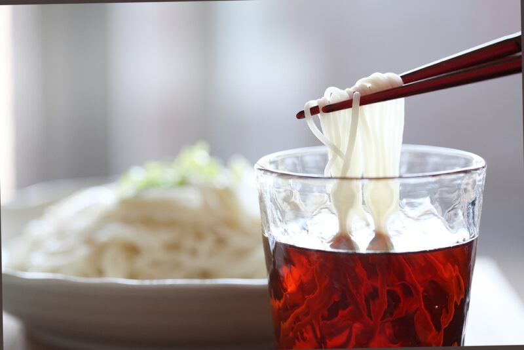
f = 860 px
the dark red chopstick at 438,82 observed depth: 31 centimetres
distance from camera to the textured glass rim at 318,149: 37 centimetres
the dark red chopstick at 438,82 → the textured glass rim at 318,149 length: 7 centimetres
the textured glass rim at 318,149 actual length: 9 centimetres
